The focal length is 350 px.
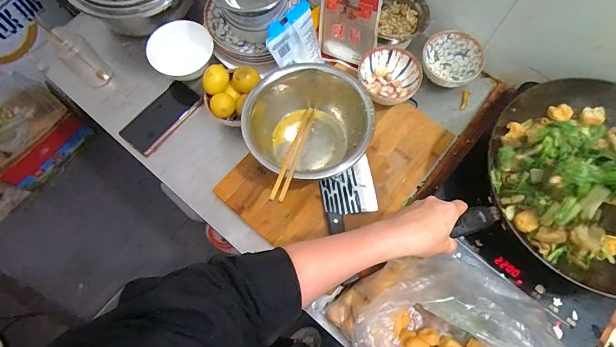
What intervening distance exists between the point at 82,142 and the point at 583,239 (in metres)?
1.64

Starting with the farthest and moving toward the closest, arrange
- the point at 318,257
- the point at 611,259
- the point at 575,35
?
the point at 575,35, the point at 611,259, the point at 318,257

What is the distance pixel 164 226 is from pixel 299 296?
1.38 m

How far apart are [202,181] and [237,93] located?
0.18 meters

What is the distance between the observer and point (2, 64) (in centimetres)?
117.5

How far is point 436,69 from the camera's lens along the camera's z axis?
2.392ft

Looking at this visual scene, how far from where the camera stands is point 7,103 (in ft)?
4.24

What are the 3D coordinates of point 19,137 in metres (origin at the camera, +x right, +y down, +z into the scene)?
(-1.046, -0.131, 1.262)

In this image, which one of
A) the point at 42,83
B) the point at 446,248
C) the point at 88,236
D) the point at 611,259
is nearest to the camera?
the point at 446,248

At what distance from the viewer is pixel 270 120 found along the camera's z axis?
2.133 ft

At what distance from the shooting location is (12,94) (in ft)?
4.19

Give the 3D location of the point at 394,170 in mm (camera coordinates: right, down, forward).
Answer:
(158, -5, 635)

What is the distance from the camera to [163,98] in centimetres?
71.8

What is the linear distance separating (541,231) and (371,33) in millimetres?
433

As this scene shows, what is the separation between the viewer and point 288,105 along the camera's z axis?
2.158 feet

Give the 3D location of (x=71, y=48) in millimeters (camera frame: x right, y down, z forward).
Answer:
(-427, -226, 628)

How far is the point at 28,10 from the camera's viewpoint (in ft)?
3.63

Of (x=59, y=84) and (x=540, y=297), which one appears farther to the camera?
(x=59, y=84)

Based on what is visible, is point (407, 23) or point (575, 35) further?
point (407, 23)

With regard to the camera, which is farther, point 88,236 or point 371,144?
point 88,236

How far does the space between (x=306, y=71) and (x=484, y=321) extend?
469mm

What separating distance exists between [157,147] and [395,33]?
1.720ft

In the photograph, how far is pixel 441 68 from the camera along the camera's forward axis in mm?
729
